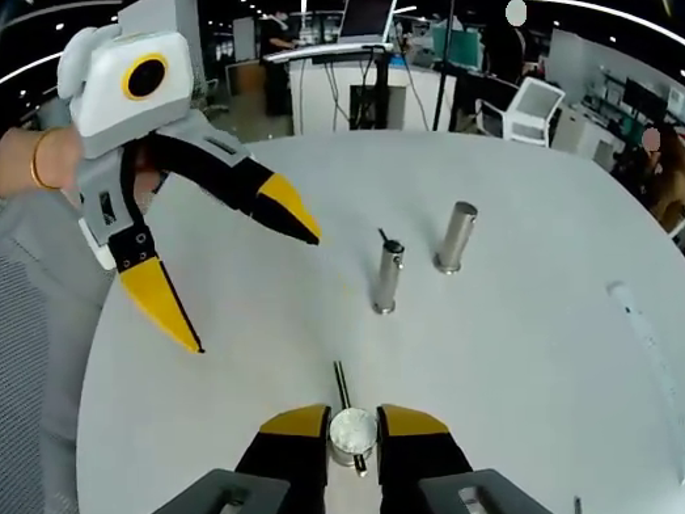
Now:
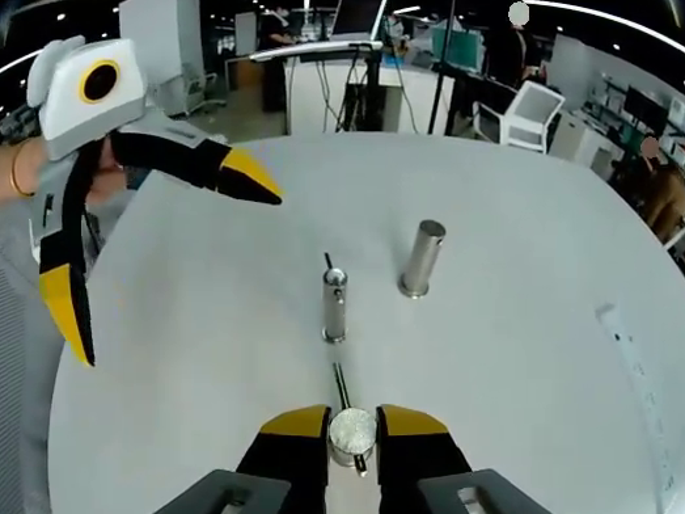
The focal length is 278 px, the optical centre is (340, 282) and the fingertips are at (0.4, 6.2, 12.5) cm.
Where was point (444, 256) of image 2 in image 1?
[470, 238]
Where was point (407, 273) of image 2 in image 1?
[442, 250]
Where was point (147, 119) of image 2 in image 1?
[188, 123]
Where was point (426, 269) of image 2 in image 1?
[460, 245]
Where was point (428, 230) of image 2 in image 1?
[463, 209]
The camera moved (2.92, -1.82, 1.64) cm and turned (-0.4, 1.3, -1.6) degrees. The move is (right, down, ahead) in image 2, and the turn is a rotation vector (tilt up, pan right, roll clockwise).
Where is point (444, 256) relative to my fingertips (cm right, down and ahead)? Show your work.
In image 1: (470, 238)
Lens distortion: too large to triangulate
Estimated depth: about 25.3 cm
Right of the camera: about 10.0 cm
Down from the camera: about -2.5 cm
Offset = (right, down, depth) - fingertips = (10.0, -2.5, 25.3) - (0.4, 6.2, 12.5) = (9.6, -8.7, 12.8) cm
Would the fingertips close on that exact spot? no
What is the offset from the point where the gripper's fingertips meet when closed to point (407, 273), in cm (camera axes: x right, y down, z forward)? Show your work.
In image 1: (442, 250)
Lens distortion: too large to triangulate
Estimated depth: about 21.2 cm
Right of the camera: about 5.3 cm
Down from the camera: about -0.7 cm
Offset = (right, down, depth) - fingertips = (5.3, -0.7, 21.2) - (0.4, 6.2, 12.5) = (4.9, -6.9, 8.7) cm
Would the fingertips close on that exact spot? no
